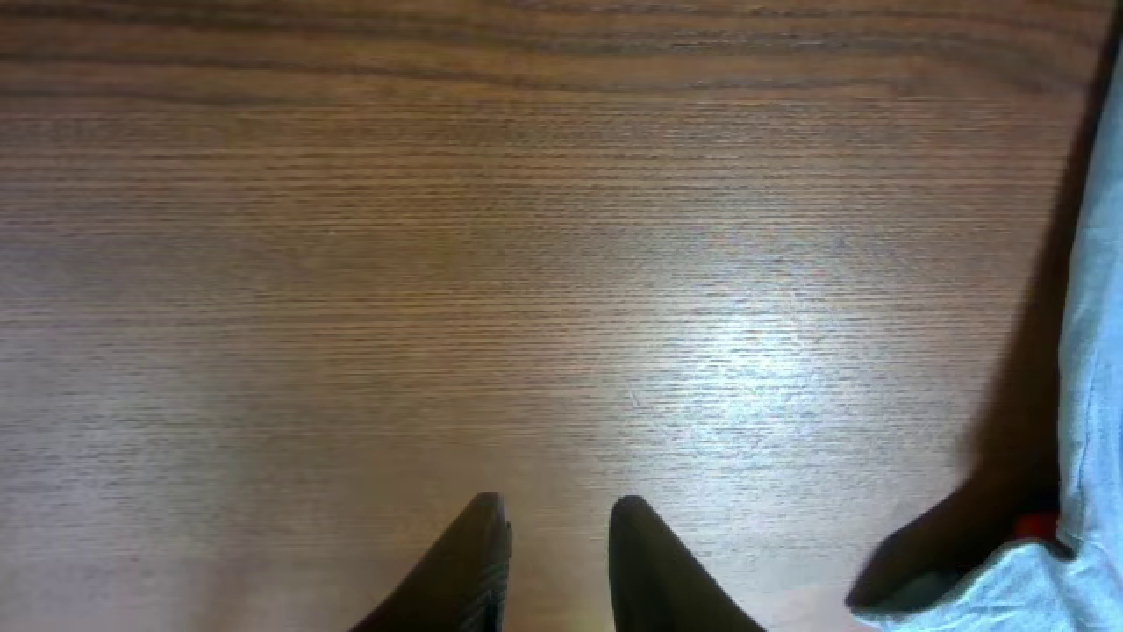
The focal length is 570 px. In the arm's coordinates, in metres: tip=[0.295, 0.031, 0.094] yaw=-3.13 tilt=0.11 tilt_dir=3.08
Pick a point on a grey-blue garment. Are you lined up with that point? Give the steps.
Grey-blue garment: at (1030, 590)
Spot straight below the gripper: (525, 286)
Gap right in the image ~ 0.208 m
Gap up in the image ~ -0.132 m
Image right, in the arm's axes = (cos(yaw), sin(yaw)) = (cos(-3.13), sin(-3.13)) = (-1.000, -0.012)
Image up, in the arm's axes = (-sin(yaw), cos(yaw)) = (0.012, -1.000)
Move = gap right * image right + gap up * image up = 0.208 * (-1.000, -0.012) + (-0.132) * (0.012, -1.000) = (-0.210, 0.130) m
New position = tip + move = (0.295, 0.031) + (-0.210, 0.130) = (0.085, 0.161) m
Length of the move = sqrt((-0.210)**2 + 0.130**2) = 0.247 m
Lined up (within 0.02 m)? 0.247 >= 0.02, so no
